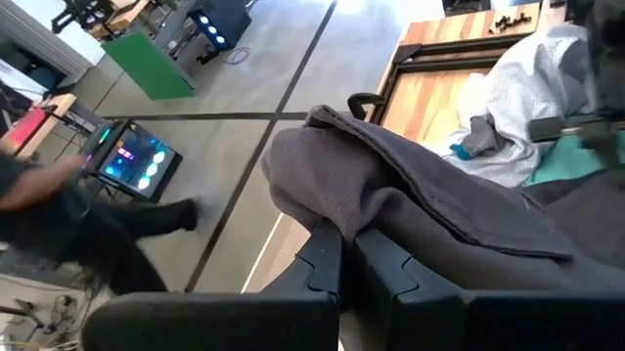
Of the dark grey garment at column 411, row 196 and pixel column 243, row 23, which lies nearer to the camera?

That would be the dark grey garment at column 411, row 196.

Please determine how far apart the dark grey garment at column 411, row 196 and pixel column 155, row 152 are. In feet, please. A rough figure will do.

That's roughly 9 feet.

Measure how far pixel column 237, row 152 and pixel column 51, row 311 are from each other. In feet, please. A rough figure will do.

6 feet

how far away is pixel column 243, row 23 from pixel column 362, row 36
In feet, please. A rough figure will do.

5 feet

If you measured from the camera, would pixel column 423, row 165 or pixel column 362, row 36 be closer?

Pixel column 423, row 165 is the nearer one.

